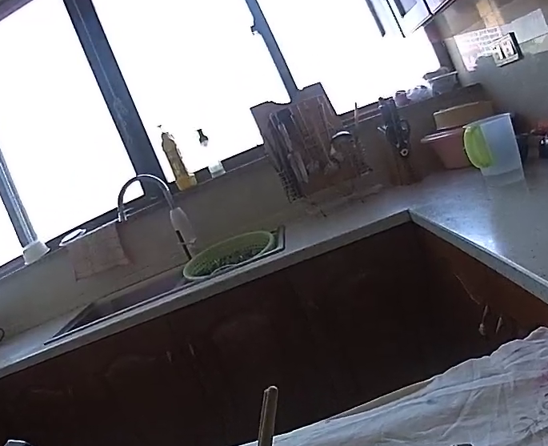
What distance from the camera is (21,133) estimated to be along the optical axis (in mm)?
2011

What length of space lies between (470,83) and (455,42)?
0.177 metres

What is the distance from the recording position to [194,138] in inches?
74.94

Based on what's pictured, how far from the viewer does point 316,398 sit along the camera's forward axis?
1.333 m

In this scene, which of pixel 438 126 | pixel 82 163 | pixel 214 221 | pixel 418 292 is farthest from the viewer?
pixel 82 163

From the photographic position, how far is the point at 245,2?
75.36 inches

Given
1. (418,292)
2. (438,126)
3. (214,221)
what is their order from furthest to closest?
(214,221) → (438,126) → (418,292)

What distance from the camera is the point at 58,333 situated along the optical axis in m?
1.510

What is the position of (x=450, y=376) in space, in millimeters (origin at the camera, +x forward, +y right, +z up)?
(515, 202, -167)

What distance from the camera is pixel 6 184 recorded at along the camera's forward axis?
202.0cm

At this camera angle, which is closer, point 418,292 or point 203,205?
point 418,292

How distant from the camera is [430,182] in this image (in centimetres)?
151.1

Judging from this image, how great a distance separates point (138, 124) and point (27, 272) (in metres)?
0.783

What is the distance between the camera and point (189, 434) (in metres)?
1.354

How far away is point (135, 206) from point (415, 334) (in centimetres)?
114.8

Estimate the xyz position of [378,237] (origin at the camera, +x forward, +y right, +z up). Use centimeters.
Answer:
(127.2, 27.1, -3.3)

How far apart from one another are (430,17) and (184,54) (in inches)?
42.31

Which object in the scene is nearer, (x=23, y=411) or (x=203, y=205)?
(x=23, y=411)

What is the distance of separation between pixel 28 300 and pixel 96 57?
1.088 metres

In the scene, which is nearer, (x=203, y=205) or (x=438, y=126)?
(x=438, y=126)

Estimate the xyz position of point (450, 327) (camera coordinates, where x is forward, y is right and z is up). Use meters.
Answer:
(1.194, 0.456, -0.254)

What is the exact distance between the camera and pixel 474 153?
109.4 centimetres

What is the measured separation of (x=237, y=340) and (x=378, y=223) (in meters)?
0.496
